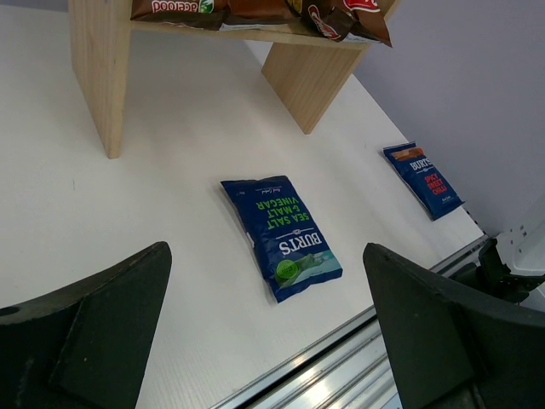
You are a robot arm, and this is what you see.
The physical length of the blue chips bag located at x=295, y=259 comes to roughly 18.1 centimeters.
